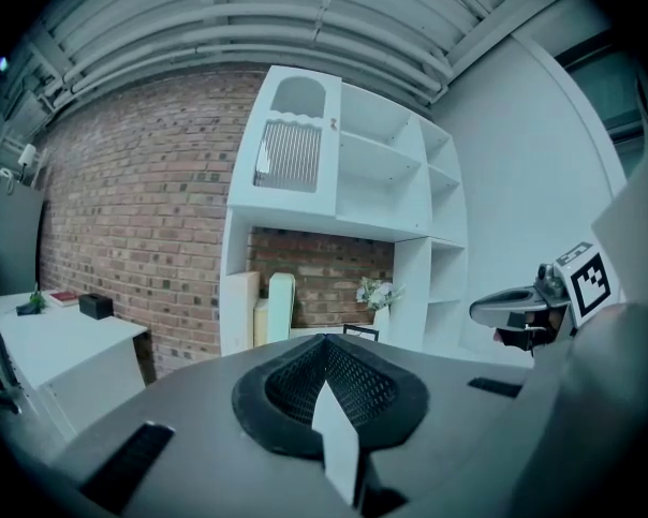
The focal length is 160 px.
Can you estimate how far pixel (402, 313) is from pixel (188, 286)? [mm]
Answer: ~985 mm
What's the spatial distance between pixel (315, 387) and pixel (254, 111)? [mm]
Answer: ~671 mm
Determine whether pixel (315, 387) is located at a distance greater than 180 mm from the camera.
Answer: nope
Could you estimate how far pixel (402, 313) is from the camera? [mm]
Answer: ~677 mm
